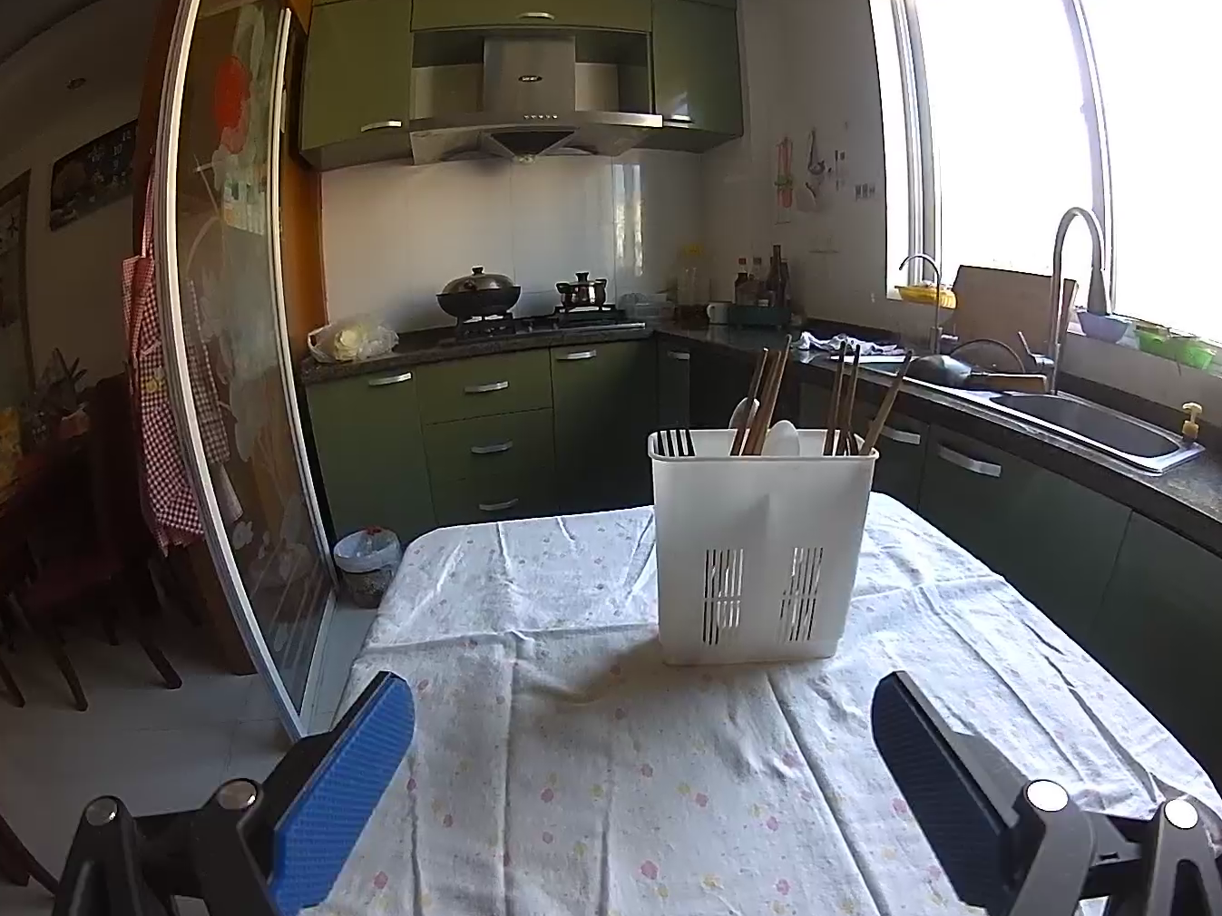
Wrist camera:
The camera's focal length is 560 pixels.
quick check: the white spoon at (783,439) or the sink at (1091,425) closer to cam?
white spoon
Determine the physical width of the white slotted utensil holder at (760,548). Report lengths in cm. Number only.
13
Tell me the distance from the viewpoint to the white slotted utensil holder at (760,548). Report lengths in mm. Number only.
350
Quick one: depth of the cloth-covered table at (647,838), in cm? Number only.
26
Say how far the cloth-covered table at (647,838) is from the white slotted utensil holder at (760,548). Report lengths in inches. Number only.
7
